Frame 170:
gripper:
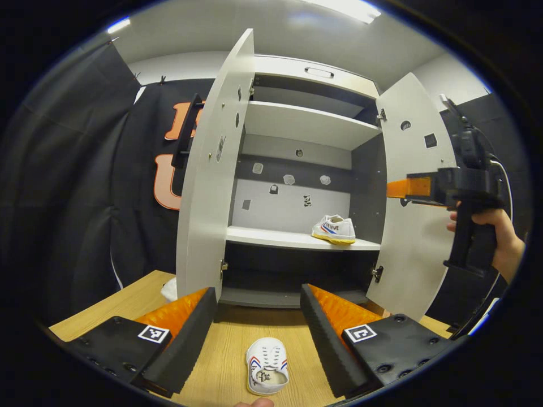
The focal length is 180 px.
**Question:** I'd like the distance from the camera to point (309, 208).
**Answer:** 24.9 inches

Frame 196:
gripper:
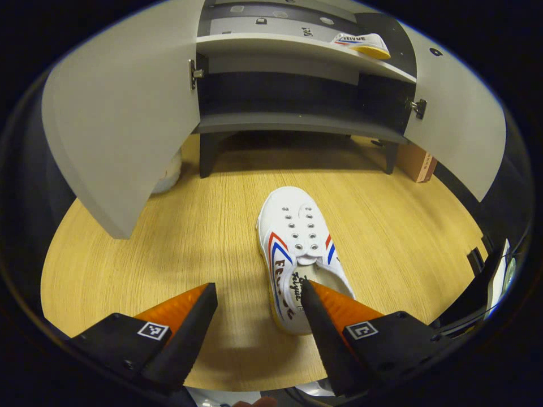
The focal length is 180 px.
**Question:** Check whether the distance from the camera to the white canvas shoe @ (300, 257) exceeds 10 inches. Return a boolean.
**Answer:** false

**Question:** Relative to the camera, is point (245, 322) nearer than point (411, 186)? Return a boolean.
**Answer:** true

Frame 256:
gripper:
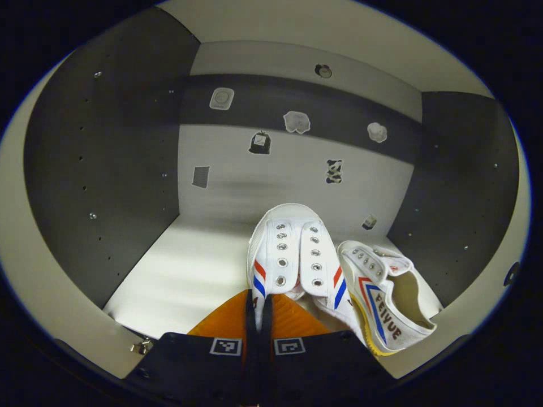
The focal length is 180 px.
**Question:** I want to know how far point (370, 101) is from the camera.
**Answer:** 9.1 inches

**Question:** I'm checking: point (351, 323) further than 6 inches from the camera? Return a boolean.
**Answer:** false

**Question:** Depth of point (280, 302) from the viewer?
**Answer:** 4.3 inches

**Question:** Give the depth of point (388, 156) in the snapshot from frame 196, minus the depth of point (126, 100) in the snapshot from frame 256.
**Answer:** 8.8 inches

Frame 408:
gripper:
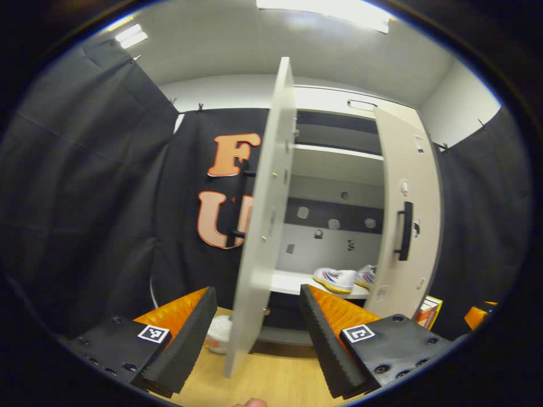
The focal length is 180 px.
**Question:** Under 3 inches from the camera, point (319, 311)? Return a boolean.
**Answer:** false

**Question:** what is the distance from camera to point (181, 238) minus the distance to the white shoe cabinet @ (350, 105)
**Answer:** 17.1 inches

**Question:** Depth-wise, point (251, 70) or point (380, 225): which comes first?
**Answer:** point (380, 225)

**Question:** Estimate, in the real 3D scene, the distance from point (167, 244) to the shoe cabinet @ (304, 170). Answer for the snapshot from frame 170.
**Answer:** 27.1 inches

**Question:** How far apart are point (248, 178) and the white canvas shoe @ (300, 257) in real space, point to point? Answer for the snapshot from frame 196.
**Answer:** 8.2 inches

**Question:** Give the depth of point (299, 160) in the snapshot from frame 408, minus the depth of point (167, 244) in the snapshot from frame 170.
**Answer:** -4.2 inches

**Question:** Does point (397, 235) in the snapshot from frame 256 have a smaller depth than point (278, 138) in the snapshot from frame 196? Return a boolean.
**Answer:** true

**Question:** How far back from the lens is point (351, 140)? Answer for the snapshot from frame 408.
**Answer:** 25.5 inches

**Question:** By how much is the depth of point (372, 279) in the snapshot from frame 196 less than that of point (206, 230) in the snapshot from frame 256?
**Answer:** 4.7 inches

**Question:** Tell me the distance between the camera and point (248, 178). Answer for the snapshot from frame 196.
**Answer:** 12.8 inches

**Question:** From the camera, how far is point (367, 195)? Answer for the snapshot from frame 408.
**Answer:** 27.9 inches

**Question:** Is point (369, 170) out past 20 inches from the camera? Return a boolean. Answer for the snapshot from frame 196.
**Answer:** false

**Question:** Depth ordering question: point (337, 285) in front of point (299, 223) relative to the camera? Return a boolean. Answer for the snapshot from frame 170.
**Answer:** true

